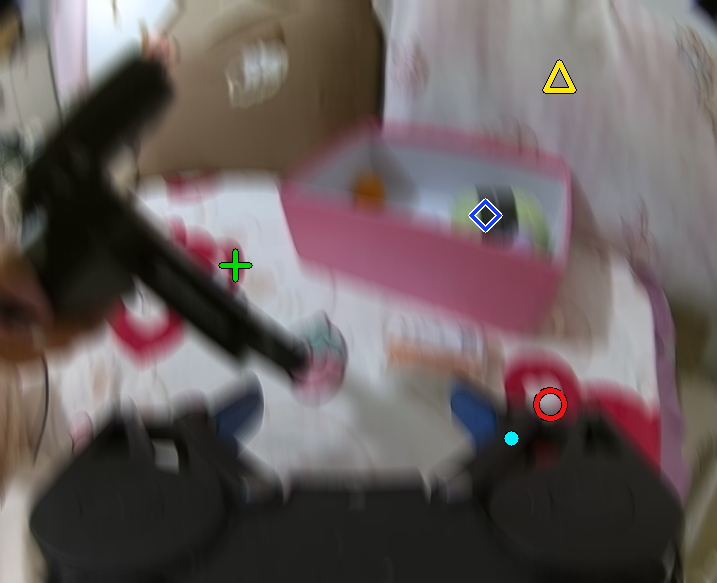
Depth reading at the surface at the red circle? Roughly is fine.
0.25 meters, roughly.
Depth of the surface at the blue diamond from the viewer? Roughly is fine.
It's about 0.33 meters away.
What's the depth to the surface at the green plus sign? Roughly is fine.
Around 0.43 meters.
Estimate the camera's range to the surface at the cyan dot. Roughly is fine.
It's roughly 0.07 meters from the lens.
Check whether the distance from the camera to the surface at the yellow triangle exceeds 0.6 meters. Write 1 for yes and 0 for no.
0
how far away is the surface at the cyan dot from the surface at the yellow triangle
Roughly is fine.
About 0.42 meters apart.
